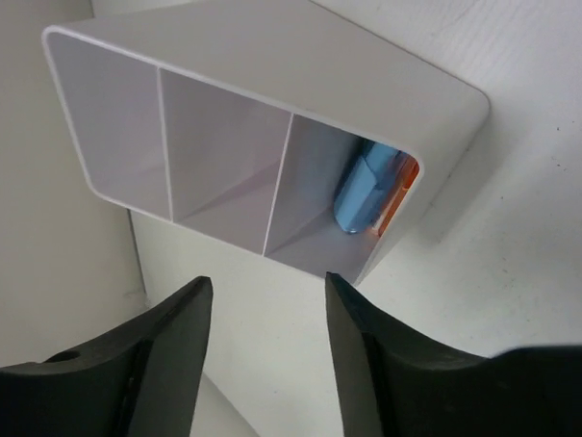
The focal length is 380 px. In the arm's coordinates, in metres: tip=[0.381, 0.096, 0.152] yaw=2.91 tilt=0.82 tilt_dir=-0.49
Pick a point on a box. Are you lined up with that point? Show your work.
Box: at (262, 78)
Going straight down, the gripper lands at: (395, 193)
Offset right in the image ≈ -0.036 m
Offset up in the image ≈ 0.062 m
Image right, in the arm's axes = (cos(yaw), sin(yaw)) = (cos(2.91), sin(2.91)) = (-0.973, 0.230)
Image up, in the arm's axes = (-sin(yaw), cos(yaw)) = (-0.230, -0.973)
Move = offset right × image right + offset up × image up = -0.036 × (-0.973, 0.230) + 0.062 × (-0.230, -0.973) = (0.021, -0.069) m
New position = tip + move = (0.381, 0.096) + (0.021, -0.069) = (0.402, 0.027) m
Distance to move = √(0.021² + (-0.069)²) = 0.072 m
Lined up (within 0.02 m)? 0.072 ≥ 0.02, so no
